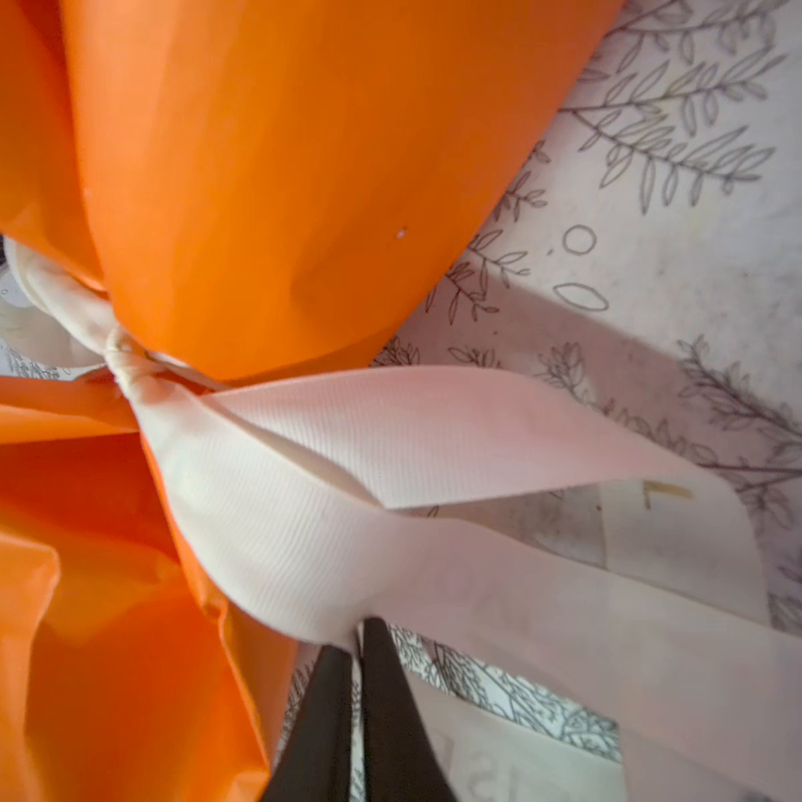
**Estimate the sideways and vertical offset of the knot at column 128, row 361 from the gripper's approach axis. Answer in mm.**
The gripper should go 44 millimetres to the left and 52 millimetres up.

